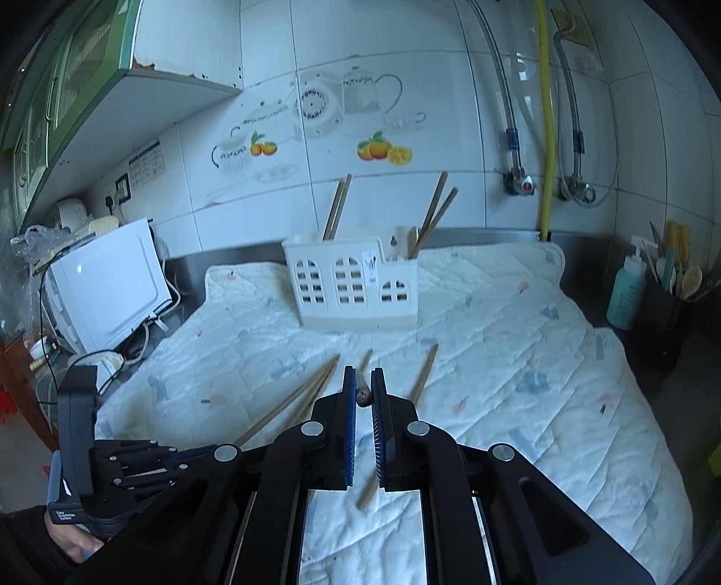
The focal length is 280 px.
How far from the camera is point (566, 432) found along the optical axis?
0.646 feet

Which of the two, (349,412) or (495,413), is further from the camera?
(495,413)

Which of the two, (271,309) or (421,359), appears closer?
(421,359)

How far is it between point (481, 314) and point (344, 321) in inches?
8.62

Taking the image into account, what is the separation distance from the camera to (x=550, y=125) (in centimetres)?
31.5

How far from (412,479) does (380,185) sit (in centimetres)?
49.9

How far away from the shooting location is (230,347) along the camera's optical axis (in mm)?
414

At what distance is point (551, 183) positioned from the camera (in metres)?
0.384

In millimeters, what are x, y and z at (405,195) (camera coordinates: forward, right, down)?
(481, 86, -206)

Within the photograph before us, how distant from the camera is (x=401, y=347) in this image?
37.4cm

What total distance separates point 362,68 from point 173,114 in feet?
1.360

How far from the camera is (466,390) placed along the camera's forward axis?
0.281 metres

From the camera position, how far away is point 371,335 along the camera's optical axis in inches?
15.89

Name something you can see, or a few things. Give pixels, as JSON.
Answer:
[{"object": "white appliance", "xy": [108, 284]}]

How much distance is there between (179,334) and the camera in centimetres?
47.5

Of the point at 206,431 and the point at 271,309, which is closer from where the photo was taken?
the point at 206,431

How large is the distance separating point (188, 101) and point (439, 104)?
1.613 ft

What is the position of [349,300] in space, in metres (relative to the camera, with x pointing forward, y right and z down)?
(0.403, -0.014, -0.009)
